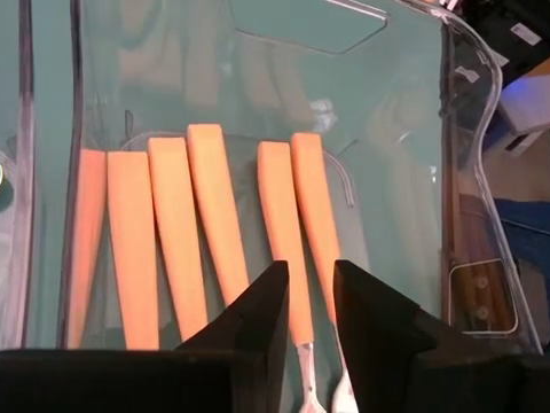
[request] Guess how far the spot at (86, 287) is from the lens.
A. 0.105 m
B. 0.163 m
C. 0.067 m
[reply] B
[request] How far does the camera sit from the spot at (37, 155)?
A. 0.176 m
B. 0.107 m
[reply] A
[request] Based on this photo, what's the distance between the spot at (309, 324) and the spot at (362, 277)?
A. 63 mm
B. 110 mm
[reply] B
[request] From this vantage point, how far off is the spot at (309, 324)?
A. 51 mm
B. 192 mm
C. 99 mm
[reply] B
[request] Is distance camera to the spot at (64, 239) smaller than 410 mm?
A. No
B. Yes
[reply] B
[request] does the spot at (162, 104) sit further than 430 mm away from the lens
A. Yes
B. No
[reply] B
